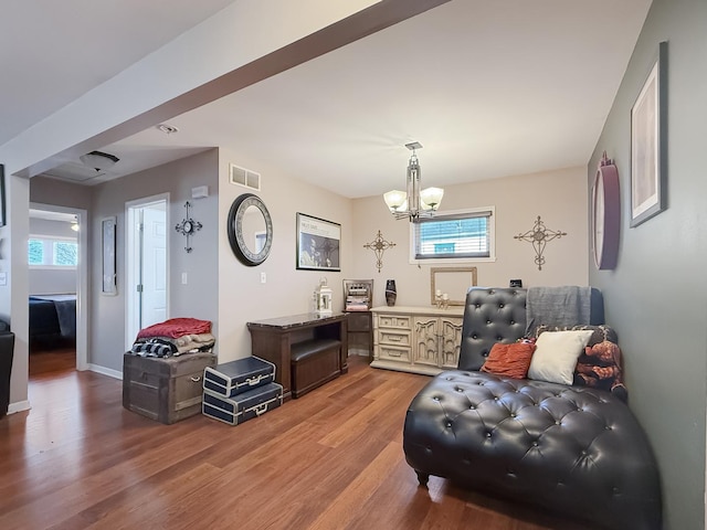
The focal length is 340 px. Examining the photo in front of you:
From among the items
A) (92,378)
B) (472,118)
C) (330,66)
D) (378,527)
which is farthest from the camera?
(92,378)

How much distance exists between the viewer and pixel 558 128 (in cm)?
285

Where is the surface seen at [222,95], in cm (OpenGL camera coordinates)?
(-65, 84, -170)

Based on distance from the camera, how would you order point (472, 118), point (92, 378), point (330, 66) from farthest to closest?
point (92, 378) → point (472, 118) → point (330, 66)

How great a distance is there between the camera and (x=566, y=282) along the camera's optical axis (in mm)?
3914

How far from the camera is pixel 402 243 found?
4.93 meters

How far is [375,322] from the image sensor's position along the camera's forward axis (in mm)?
4480

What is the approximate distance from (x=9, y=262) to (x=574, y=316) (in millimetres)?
4756

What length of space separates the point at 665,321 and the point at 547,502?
92cm

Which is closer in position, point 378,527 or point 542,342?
point 378,527

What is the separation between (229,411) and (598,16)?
133 inches

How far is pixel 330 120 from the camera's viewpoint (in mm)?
2680

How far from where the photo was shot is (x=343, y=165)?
373 cm

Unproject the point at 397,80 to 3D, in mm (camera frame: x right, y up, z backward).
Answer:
(273, 1157, -2131)

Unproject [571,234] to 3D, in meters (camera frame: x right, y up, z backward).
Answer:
(2.48, 0.35, -3.88)

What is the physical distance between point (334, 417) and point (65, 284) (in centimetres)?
819

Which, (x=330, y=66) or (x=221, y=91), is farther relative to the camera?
(x=330, y=66)

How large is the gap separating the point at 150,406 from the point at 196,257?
4.42 feet

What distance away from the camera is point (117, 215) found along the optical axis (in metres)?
4.09

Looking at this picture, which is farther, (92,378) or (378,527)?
(92,378)

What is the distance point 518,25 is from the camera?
1.68 meters

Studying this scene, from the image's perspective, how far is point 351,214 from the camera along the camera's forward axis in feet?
17.5

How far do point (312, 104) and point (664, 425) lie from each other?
2560mm
